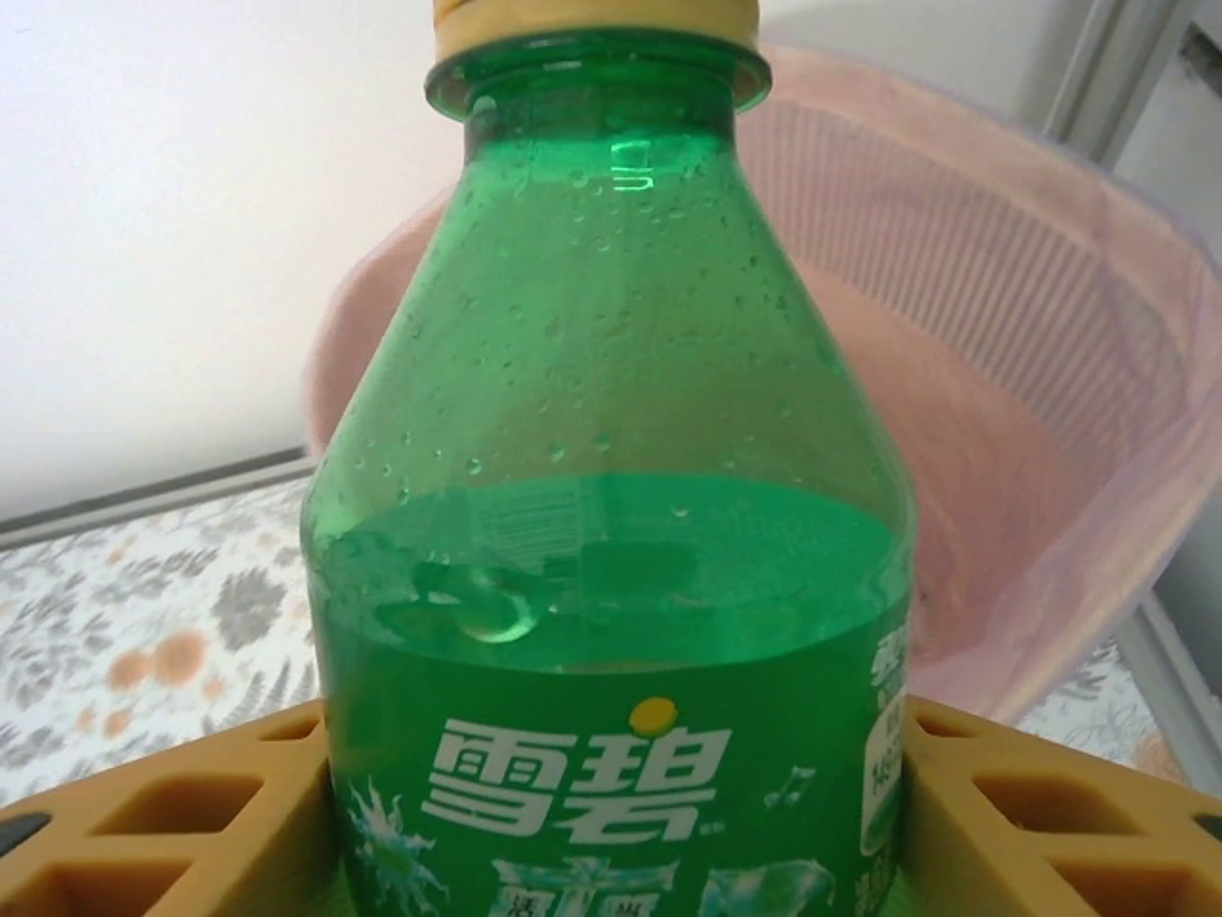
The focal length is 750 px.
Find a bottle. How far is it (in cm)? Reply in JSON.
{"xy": [608, 511], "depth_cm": 5.8}
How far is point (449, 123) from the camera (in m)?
0.428
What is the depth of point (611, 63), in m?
0.067
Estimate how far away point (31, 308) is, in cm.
49.2
